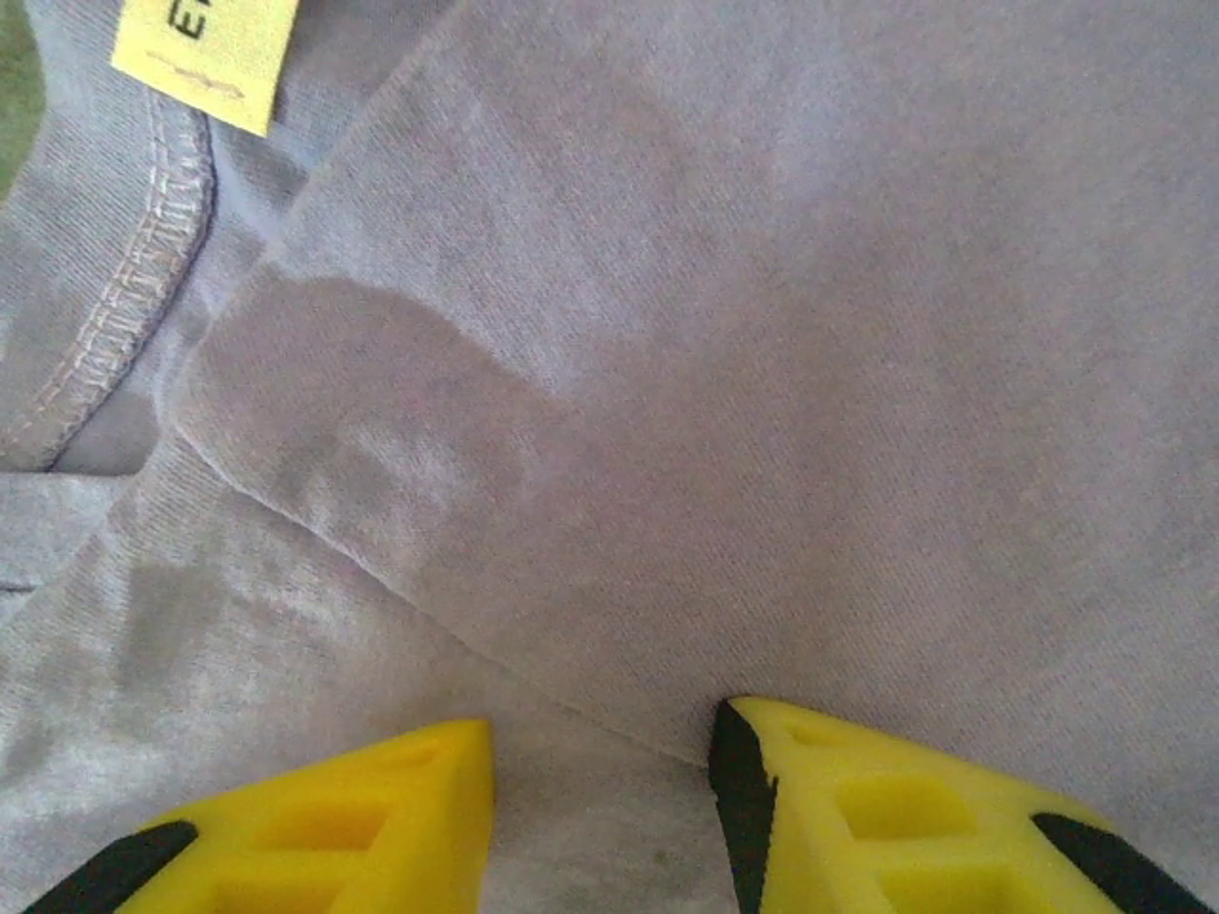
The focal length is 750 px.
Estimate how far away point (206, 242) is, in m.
0.09
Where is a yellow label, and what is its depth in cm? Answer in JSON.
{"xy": [210, 52], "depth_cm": 8.4}
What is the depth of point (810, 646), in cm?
8.8
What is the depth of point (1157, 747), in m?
0.08
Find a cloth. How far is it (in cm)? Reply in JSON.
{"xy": [692, 353], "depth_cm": 8.3}
